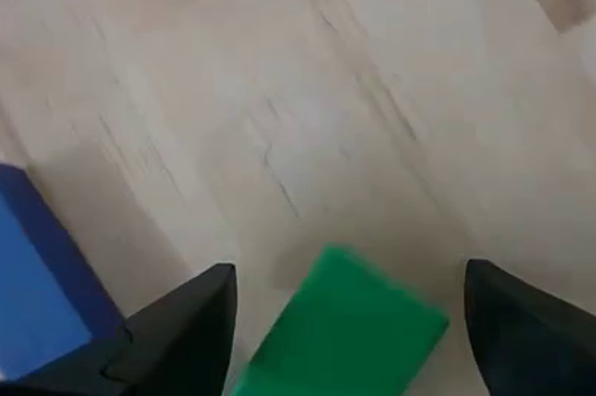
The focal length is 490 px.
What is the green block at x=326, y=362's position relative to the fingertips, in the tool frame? Looks like 0.007 m to the left, 0.006 m down and 0.018 m back.
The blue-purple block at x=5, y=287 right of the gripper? Nope
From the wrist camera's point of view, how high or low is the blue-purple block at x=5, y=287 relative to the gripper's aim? It's 0.002 m up.
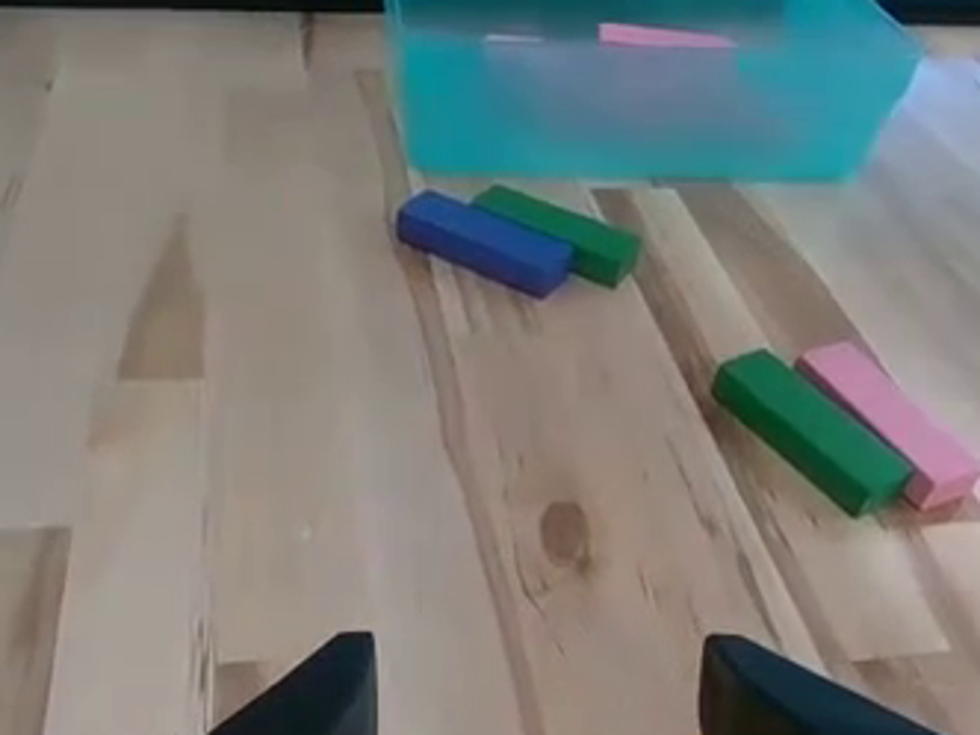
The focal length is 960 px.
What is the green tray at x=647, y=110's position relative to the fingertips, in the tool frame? Looks like 0.072 m to the right, 0.073 m up and 0.395 m forward.
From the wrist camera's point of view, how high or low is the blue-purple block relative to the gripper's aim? It's 0.019 m up.
